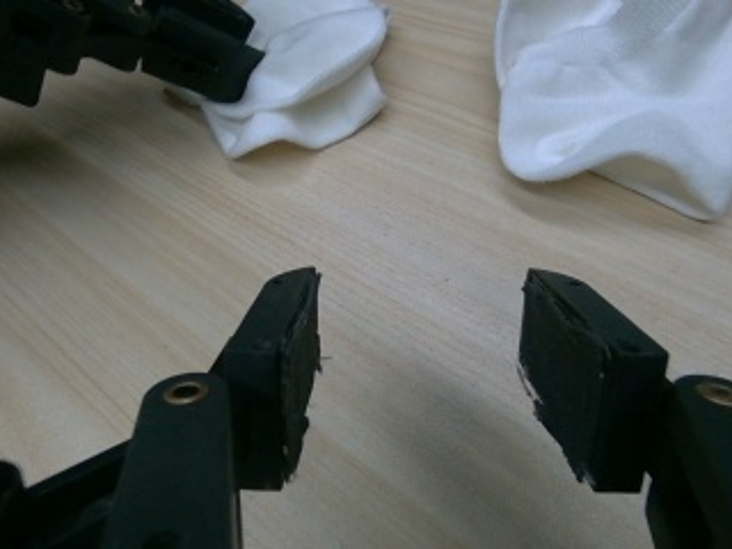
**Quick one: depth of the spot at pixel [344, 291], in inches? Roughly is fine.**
6

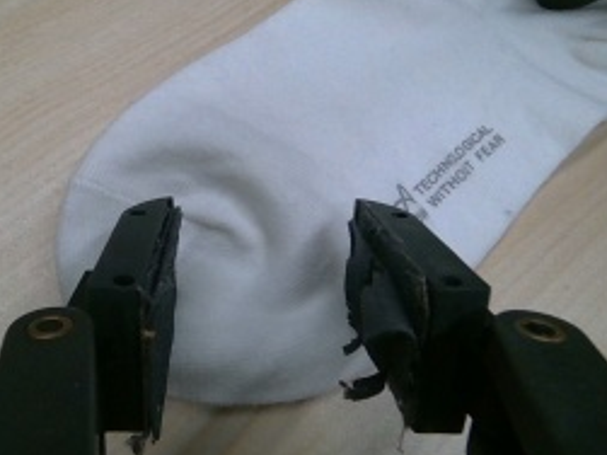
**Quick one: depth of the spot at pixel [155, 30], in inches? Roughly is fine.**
5

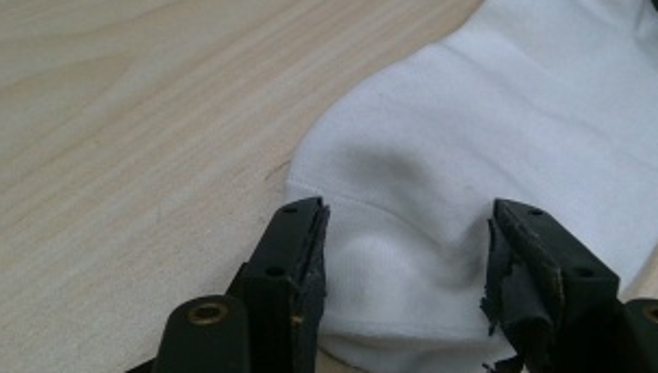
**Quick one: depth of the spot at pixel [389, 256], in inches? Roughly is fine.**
4

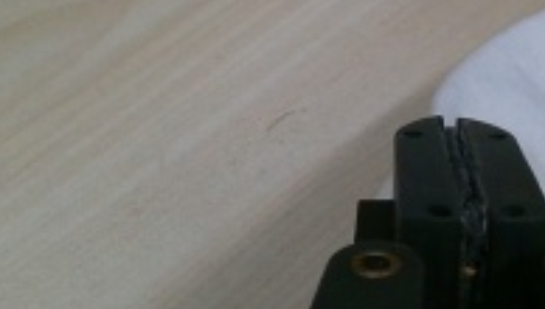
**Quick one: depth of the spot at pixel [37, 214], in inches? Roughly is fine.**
6

